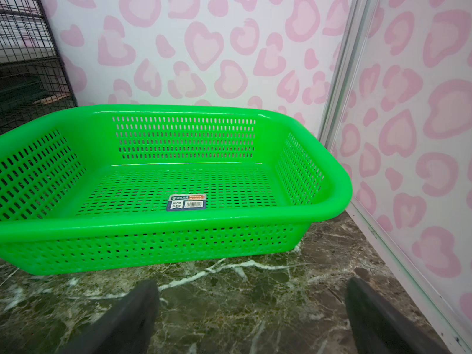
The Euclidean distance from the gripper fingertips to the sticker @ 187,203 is 21.9 centimetres.
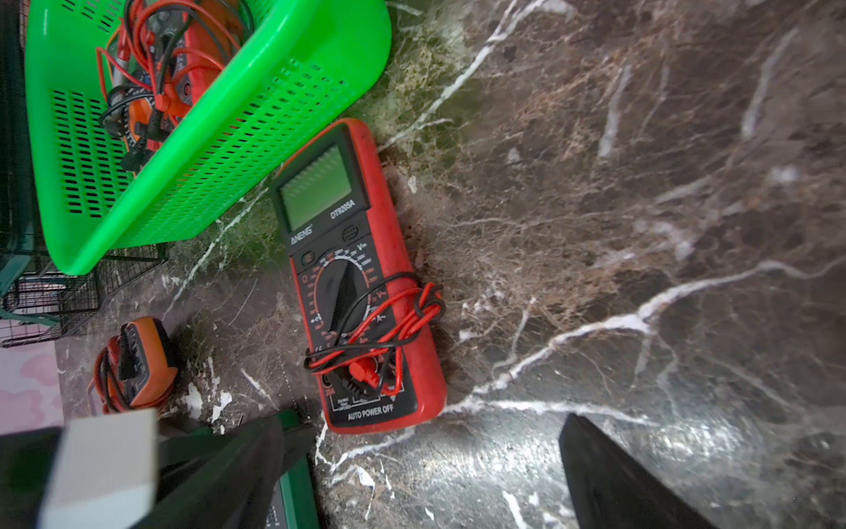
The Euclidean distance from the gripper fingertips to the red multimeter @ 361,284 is 10.5 centimetres.
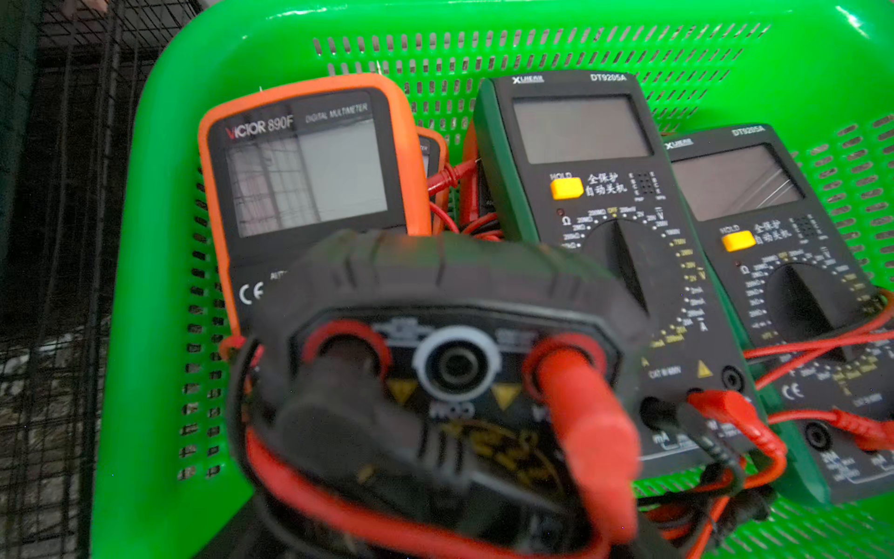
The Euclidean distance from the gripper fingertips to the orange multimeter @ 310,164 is 10.3 centimetres.
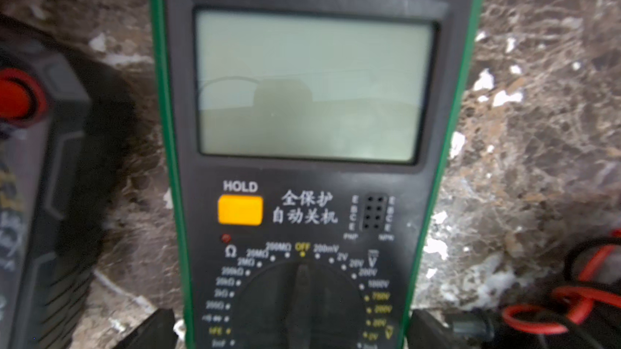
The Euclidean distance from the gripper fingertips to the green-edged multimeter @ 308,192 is 5.5 centimetres.
